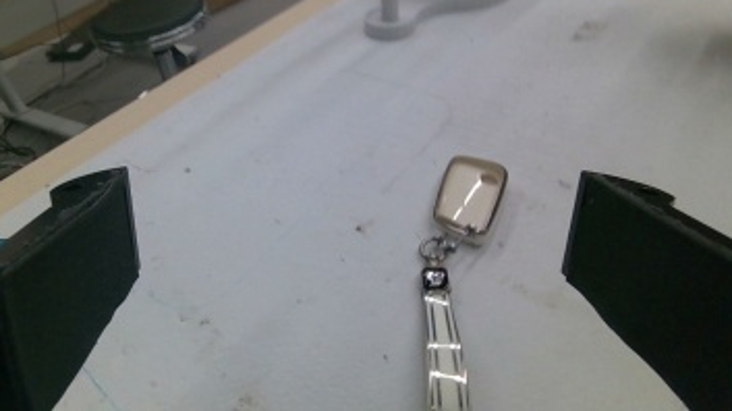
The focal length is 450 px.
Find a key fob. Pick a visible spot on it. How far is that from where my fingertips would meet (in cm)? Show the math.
Where the fingertips would meet: pixel (343, 192), depth ≈ 11.4 cm
Key fob: pixel (467, 198), depth ≈ 30.4 cm
Ahead = object depth - fingertip depth = 30.4 - 11.4 = 19.0 cm
Right of the fingertips ≈ 10.0 cm
Down from the fingertips ≈ 1.7 cm
Distance = √(ahead² + right² + down²) = √(19.0² + 10.0² + 1.7²) = 21.5 cm
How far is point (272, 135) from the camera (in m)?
0.40
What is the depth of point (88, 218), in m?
0.07
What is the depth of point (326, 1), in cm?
63.3
